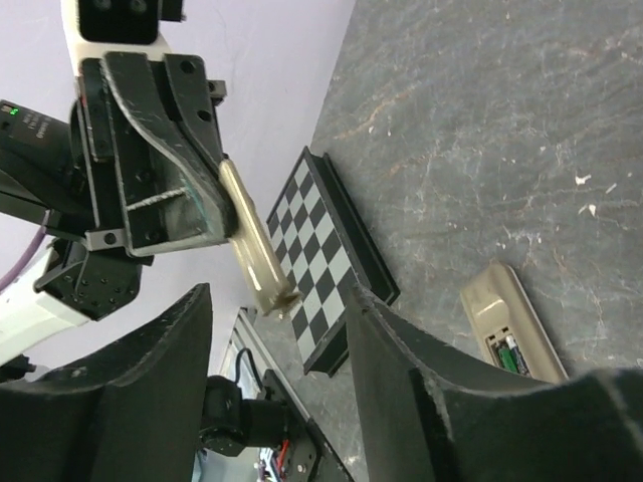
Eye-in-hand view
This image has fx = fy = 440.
1. How far from the camera would you say point (x=148, y=34) is?
Roughly 23.2cm
2. Say whether point (x=322, y=455) sits closer to the lens than point (x=594, y=301) does. True or false?
False
3. Find the depth of point (x=335, y=202).
Roughly 57.9cm
4. What is the depth value of point (x=375, y=367)?
Roughly 9.8cm
5. depth of point (x=191, y=205)
Roughly 17.6cm
6. is point (x=132, y=310) closer than 40cm to the camera
True or false?
False
